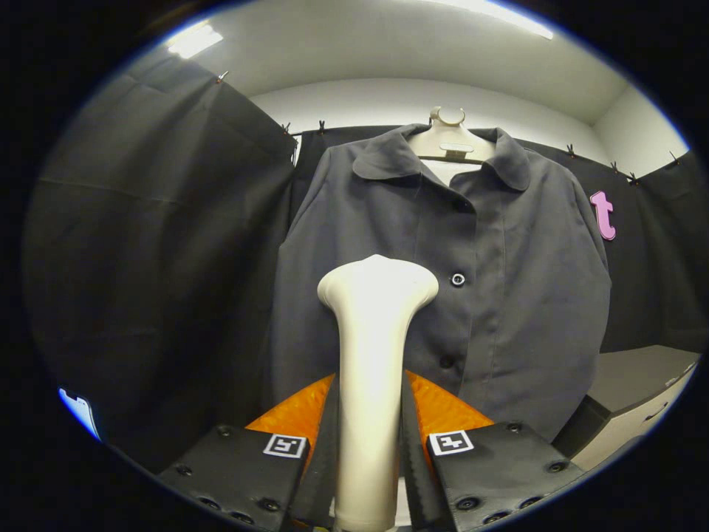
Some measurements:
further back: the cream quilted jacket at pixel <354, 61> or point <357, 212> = Cream quilted jacket not found.
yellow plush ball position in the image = No yellow plush ball in view.
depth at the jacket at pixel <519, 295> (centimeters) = 22
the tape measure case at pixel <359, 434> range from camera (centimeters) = No tape measure case visible.
